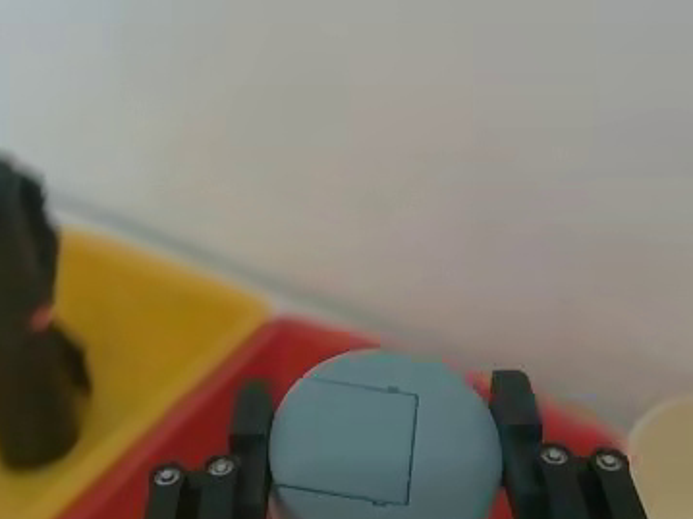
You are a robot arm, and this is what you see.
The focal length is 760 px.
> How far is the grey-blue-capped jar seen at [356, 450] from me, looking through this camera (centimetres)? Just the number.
15.0
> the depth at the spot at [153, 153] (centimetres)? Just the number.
53.5
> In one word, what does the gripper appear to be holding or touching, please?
Jar
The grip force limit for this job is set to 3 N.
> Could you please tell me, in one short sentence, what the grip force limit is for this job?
The grip force limit is 3 N.
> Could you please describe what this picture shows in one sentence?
A close-up wrist-camera view shows a round grey-blue object between two black gripper fingers, with blurry red and yellow bins, a dark object and a pale surface behind it.
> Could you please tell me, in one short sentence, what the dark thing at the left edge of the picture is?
It is a blurry, dark object with a small reddish patch, though I can't tell exactly what it is.
